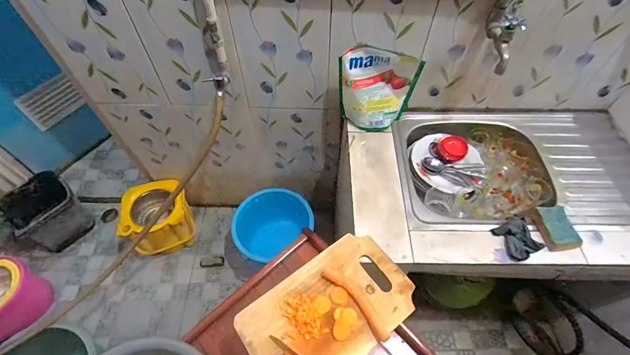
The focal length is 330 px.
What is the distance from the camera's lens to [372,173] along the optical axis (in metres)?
0.89

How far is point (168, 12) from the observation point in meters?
0.80

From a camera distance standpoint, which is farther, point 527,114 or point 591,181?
point 527,114

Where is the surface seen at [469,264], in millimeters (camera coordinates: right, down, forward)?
(359, 201, 762)

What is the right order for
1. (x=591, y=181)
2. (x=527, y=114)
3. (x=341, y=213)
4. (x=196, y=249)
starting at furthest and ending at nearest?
(x=196, y=249) > (x=341, y=213) > (x=527, y=114) > (x=591, y=181)

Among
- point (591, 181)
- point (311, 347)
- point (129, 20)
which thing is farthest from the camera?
point (591, 181)

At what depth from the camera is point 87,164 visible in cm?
166.8

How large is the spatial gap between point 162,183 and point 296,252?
0.80 m

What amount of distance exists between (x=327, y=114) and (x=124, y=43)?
59.3cm

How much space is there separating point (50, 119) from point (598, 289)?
7.269 ft

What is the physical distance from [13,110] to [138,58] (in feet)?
3.05

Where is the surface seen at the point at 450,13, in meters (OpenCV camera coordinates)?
(0.315, -0.381, 0.765)

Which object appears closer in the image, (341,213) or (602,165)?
(602,165)

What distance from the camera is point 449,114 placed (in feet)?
3.29

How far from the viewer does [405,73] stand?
2.749 feet

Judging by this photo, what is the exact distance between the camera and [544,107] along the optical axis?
1.01 m

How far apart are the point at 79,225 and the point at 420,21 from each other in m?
1.59

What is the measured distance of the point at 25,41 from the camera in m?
1.32

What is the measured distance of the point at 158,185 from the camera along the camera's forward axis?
4.448ft

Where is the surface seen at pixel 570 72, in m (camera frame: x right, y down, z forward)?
(0.698, -0.287, 0.894)

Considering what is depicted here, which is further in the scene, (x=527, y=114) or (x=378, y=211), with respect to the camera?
(x=527, y=114)

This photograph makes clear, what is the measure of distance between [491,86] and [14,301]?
5.942ft

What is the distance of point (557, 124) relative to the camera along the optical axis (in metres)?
1.04
